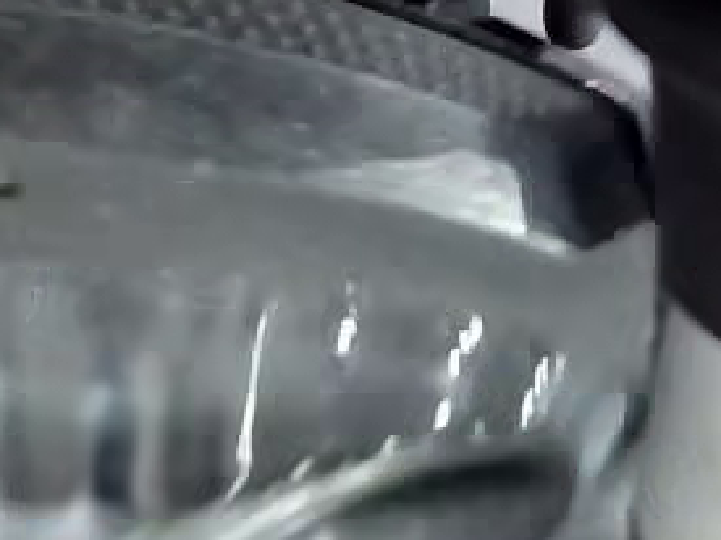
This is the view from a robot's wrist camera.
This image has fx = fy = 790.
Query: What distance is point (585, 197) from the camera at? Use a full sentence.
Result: The z-distance from the camera to point (585, 197) is 109 mm.
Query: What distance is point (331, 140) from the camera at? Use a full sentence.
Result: The z-distance from the camera to point (331, 140) is 101 mm.
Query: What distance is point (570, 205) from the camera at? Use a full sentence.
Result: The z-distance from the camera to point (570, 205) is 109 mm.
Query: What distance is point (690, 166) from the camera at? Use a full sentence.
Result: The z-distance from the camera to point (690, 166) is 59 mm.
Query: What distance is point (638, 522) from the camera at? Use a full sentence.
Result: The z-distance from the camera to point (638, 522) is 77 mm.
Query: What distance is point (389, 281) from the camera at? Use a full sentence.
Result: The z-distance from the camera to point (389, 281) is 125 mm.
